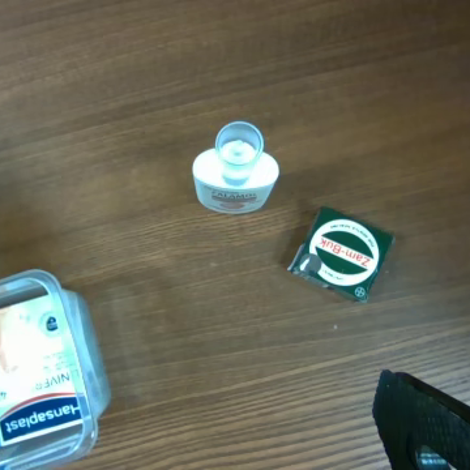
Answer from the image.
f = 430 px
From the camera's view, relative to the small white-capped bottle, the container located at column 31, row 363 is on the left.
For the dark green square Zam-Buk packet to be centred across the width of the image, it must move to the left.
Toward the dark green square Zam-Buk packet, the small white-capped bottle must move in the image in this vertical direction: down.
